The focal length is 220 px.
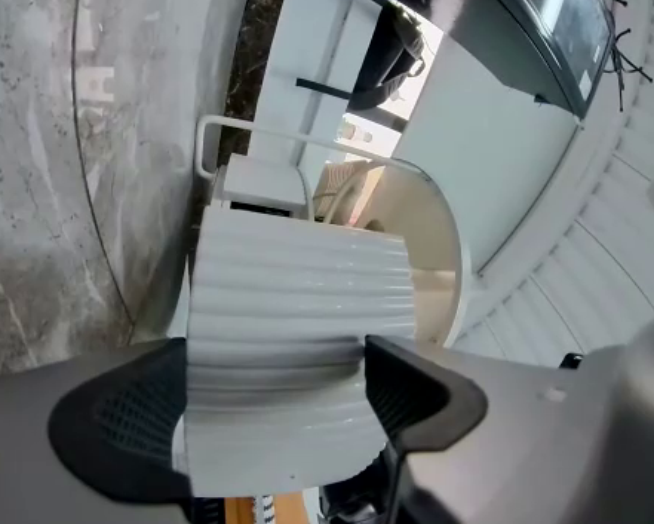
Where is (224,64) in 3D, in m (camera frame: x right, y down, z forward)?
(-0.217, -0.446, 0.355)

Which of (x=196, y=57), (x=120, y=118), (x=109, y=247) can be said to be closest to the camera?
(x=120, y=118)

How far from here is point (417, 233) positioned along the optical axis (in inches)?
19.91

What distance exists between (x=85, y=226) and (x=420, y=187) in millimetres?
533

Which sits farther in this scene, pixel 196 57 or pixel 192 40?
pixel 196 57

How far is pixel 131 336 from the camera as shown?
0.152 m

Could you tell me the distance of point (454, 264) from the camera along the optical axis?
374 millimetres

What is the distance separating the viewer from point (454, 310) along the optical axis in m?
0.364

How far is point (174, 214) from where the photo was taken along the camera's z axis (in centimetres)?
25.8

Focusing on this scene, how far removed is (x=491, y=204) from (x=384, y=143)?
1.135 metres

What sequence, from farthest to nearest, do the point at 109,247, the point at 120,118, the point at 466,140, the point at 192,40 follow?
the point at 466,140 → the point at 192,40 → the point at 109,247 → the point at 120,118

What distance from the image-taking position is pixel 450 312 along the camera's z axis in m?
0.370

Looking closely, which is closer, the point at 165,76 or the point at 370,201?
the point at 165,76

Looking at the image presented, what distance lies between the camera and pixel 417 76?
0.816 meters

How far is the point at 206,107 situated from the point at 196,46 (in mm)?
183

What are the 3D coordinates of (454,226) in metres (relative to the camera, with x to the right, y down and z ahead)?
(0.224, -0.057, 0.374)

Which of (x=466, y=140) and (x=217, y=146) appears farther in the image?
(x=466, y=140)

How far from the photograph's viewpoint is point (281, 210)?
0.340 m

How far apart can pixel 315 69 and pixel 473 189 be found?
1.342m

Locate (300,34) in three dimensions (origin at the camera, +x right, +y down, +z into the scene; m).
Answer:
(-0.051, -0.677, 0.471)

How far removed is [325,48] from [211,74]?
1.565 ft

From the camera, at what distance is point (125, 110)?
0.076 m

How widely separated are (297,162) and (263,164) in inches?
17.72
